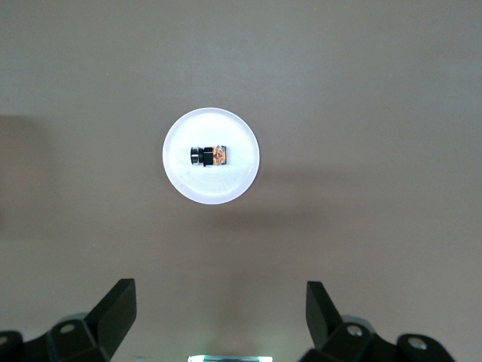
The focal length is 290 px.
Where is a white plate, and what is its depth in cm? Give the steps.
Location: (206, 127)
Endpoints: (163, 156), (259, 156)
Size in pixels = 259 - 163 = 96 px
Real size: about 18.6 cm
Distance from the camera = focal length * real size / size in pixels = 290 * 18.6 / 96 = 56.2 cm
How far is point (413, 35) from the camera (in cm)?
52.1
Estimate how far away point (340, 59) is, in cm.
53.2
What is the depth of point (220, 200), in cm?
57.9
